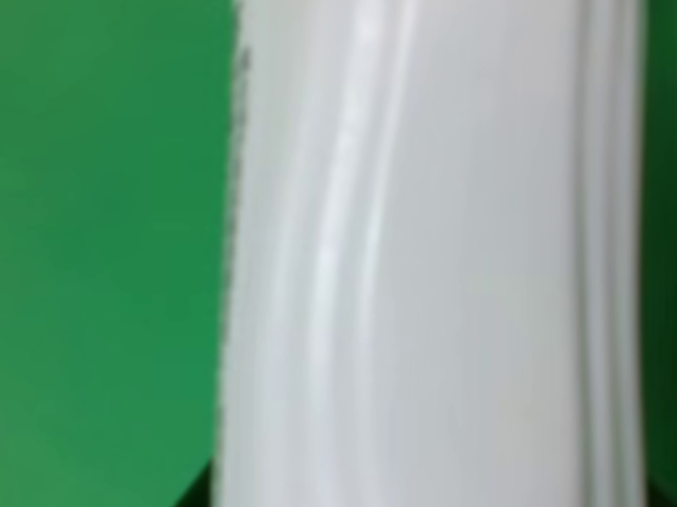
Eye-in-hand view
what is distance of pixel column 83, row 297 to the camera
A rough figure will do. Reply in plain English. The depth is 18 cm.
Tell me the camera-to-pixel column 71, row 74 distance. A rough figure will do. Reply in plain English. Maybe 19 cm.
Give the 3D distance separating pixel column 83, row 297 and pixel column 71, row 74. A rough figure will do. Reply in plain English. roughly 4 cm
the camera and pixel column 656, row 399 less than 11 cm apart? Nope
